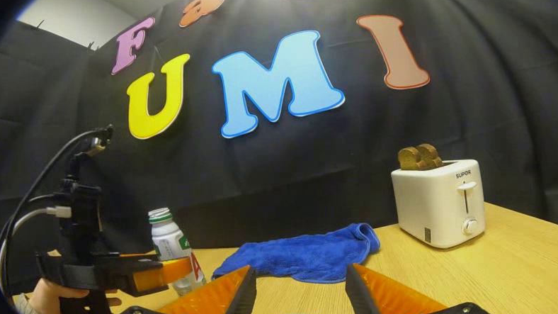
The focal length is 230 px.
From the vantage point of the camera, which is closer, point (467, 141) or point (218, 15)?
point (467, 141)

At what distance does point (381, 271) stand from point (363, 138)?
0.393m

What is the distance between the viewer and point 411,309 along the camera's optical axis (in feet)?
0.216

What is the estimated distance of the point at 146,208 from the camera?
0.765m

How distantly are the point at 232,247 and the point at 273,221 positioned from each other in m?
0.188

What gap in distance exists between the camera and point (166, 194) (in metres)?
0.746

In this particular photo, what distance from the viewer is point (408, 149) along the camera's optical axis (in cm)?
44.2

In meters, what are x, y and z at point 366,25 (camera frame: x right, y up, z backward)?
(0.277, 0.499, -0.592)

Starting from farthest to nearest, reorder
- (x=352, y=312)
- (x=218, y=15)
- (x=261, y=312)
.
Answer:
(x=218, y=15)
(x=261, y=312)
(x=352, y=312)

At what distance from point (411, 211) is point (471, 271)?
0.229 m

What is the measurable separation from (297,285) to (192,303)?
13.22 inches

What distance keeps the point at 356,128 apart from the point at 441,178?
0.318 metres

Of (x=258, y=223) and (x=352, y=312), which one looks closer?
(x=352, y=312)

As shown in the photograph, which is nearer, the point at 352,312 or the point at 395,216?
the point at 352,312

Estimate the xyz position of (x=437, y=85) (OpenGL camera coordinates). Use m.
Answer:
(0.473, 0.258, -0.532)

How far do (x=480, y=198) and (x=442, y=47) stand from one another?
0.580 m

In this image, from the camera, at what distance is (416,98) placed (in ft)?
1.810

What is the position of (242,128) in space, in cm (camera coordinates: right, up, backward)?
(-11.1, 9.8, -68.0)

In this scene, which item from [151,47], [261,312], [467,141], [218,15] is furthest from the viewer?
[151,47]

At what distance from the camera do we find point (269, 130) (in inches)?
25.89

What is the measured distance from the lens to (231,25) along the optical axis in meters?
0.717

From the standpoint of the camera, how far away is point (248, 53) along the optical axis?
2.262 feet

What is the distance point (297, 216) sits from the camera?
62.9 centimetres
